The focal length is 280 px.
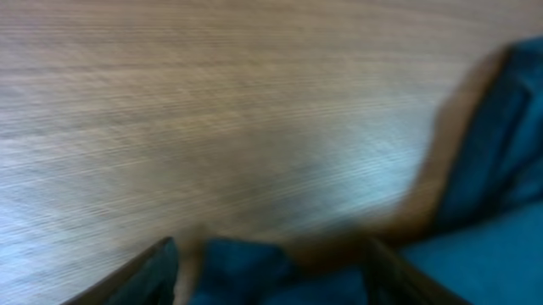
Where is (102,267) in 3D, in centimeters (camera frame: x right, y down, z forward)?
(-7.0, 4.7, 11.3)

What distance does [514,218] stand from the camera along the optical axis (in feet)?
0.54

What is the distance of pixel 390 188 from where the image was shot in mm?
183

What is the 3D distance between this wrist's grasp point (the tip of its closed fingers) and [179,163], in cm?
6.4

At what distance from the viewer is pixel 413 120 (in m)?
0.20

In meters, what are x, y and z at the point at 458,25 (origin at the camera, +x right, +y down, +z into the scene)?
(0.169, -0.116, 0.247)

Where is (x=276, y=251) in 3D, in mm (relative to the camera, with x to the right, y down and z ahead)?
(2, 51, 143)

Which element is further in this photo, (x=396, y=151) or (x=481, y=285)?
(x=396, y=151)

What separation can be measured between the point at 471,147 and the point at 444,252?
0.11 meters

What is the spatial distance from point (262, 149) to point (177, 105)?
4.9 centimetres

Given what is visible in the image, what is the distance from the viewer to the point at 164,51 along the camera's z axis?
138 mm

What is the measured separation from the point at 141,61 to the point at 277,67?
7.3 cm

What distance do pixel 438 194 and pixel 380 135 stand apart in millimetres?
65

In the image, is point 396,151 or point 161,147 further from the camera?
point 396,151

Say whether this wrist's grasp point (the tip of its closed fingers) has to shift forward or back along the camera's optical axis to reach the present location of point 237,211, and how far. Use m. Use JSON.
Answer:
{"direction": "forward", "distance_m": 0.044}

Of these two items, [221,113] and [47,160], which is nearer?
[47,160]

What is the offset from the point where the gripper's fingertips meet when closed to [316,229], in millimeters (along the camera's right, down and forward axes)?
(26, 9, 60)

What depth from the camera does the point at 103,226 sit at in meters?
0.12

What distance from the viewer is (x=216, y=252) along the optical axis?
5.18 inches

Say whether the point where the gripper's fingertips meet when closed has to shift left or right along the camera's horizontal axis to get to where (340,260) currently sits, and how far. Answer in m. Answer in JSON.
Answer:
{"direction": "right", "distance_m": 0.040}

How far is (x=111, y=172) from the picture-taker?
0.394 ft

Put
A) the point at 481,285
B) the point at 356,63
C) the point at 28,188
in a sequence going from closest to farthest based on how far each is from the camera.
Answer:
the point at 28,188 < the point at 481,285 < the point at 356,63

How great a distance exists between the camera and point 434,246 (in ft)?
0.48

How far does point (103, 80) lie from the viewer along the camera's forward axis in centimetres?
12.5

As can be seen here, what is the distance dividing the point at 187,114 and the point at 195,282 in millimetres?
80

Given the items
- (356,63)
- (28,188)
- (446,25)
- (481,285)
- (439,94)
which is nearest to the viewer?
(28,188)
